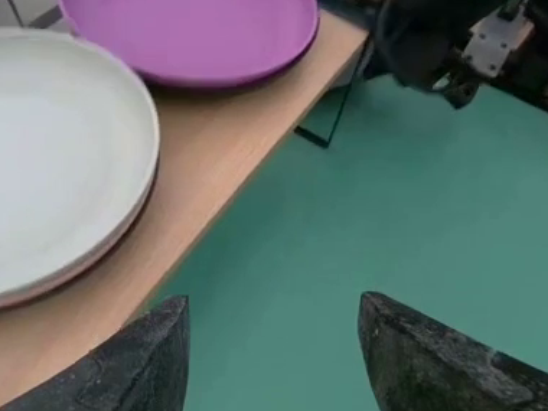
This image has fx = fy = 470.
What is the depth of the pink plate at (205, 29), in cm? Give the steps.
Real span: about 17.3 cm
Edges: (74, 29), (316, 29)
Span in the image = 316 - 74 = 242 px
Depth = focal length * real span / span in the image = 470 * 17.3 / 242 = 33.6 cm
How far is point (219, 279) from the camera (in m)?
0.433
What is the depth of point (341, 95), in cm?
55.7
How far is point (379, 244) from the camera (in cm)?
46.3
